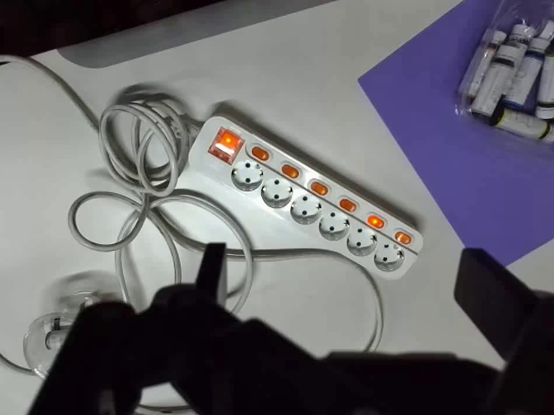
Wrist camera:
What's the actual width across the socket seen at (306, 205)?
Around 3.9 cm.
